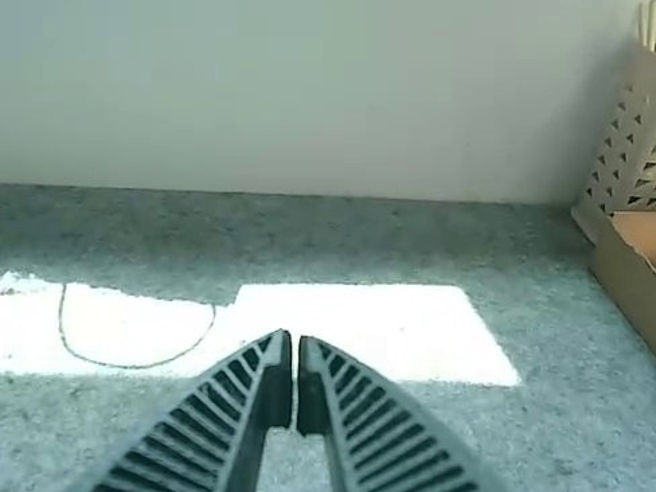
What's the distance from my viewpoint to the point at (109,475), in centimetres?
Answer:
9 centimetres
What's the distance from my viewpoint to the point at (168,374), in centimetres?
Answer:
35 centimetres
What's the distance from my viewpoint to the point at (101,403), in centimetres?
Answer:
33 centimetres
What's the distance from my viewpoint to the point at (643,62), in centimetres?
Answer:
43 centimetres
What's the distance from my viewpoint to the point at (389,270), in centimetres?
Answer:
45 centimetres
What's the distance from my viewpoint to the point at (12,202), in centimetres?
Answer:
47 centimetres
